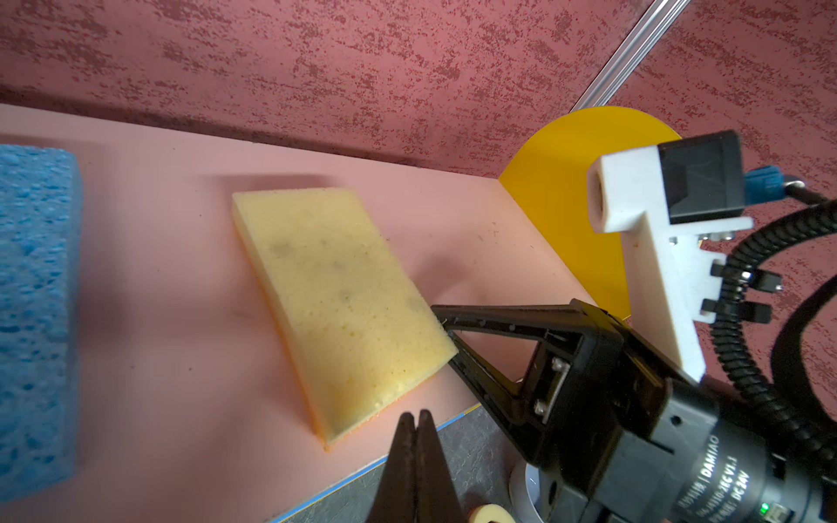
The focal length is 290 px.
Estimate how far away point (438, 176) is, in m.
0.303
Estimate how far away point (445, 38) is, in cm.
34.5
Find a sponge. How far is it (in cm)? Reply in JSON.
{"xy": [367, 340], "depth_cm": 13.1}
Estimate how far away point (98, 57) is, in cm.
22.8
